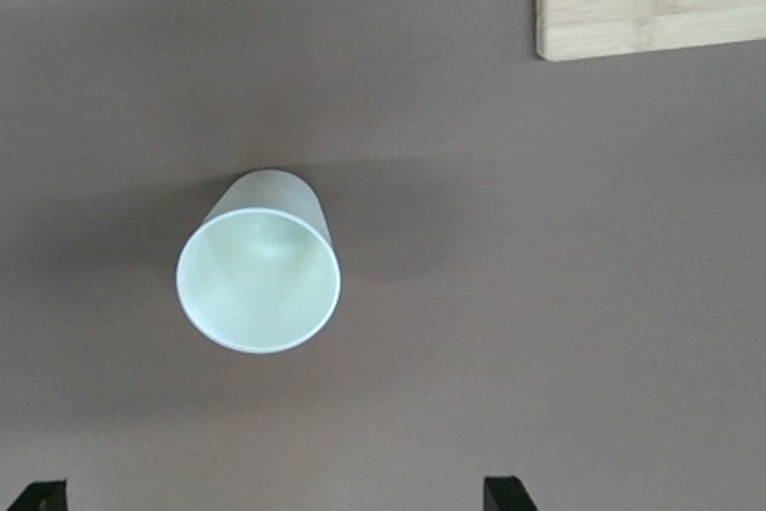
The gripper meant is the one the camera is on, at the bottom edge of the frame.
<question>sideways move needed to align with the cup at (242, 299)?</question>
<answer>Close to 2.9 cm to the left.</answer>
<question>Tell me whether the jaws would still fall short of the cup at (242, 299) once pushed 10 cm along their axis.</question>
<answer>Yes</answer>
